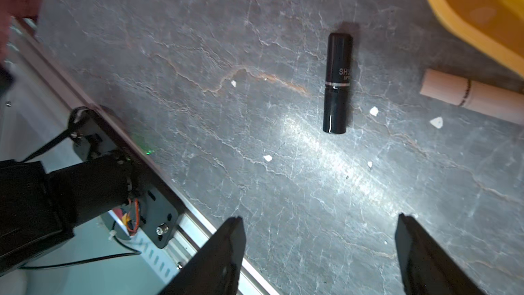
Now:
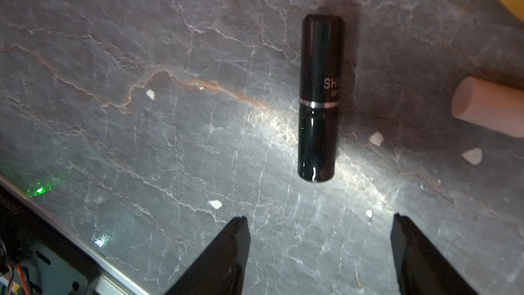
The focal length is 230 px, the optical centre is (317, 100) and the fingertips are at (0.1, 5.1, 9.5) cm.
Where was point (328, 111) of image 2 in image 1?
[342, 88]
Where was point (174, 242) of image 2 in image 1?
[238, 187]
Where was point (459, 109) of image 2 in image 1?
[421, 88]
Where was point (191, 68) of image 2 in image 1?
[260, 67]
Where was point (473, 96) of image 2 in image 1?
[426, 78]
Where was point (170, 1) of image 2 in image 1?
[251, 27]
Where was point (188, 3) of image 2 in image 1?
[262, 28]
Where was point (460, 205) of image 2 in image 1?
[431, 157]
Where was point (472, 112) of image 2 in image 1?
[426, 88]
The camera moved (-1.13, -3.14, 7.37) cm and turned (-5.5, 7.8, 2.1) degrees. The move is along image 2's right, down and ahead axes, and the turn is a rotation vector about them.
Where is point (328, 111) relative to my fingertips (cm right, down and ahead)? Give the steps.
Match in image 1: (342, 88)
Lens distortion: small
With the camera's turn undone = (342, 88) rotated by (5.5, -7.8, -2.1) degrees = (310, 65)
Parallax in y = 65 - 111 = -46 px
Pixels from centre = 65 - 100 = -35 px
Depth = (focal length * move down - pixels from centre * move ahead) / parallax = (230 * (-3.14) - (-35) * 7.37) / (-46) = (-722.2 - (-257.95)) / (-46) = -464.25 / (-46) = 10.1 cm
Right of the camera = (x - centre x) * depth / focal length = (328 - 317) * 10.1 / 230 = 0.5 cm
Down from the camera = (y - centre y) * depth / focal length = (111 - 100) * 10.1 / 230 = 0.5 cm
Offset = (right, down, depth) - fingertips = (0.5, 0.5, 10.1) - (0.1, 5.1, 9.5) = (0.4, -4.6, 0.6) cm
Would the fingertips close on that exact spot? no
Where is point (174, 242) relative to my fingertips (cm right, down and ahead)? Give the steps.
Match in image 1: (238, 187)
Lens distortion: small
With the camera's turn undone = (238, 187) rotated by (5.5, -7.8, -2.1) degrees = (207, 170)
Parallax in y = 170 - 242 = -72 px
Pixels from centre = 170 - 100 = 70 px
Depth = (focal length * move down - pixels from centre * move ahead) / parallax = (230 * (-3.14) - 70 * 7.37) / (-72) = (-722.2 - 515.9) / (-72) = -1238.1 / (-72) = 17.2 cm
Right of the camera: about -10.7 cm
Down from the camera: about 9.9 cm
Offset = (right, down, depth) - fingertips = (-10.7, 9.9, 17.2) - (0.1, 5.1, 9.5) = (-10.8, 4.8, 7.7) cm
Would the fingertips close on that exact spot? no
